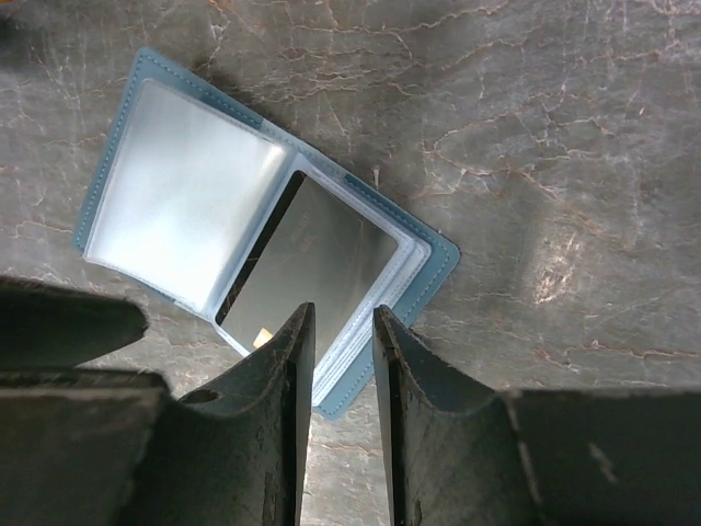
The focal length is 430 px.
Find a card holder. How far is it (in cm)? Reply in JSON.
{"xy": [195, 170], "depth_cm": 18.0}
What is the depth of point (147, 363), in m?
0.25
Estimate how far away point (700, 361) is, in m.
0.15
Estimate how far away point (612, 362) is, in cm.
16.1
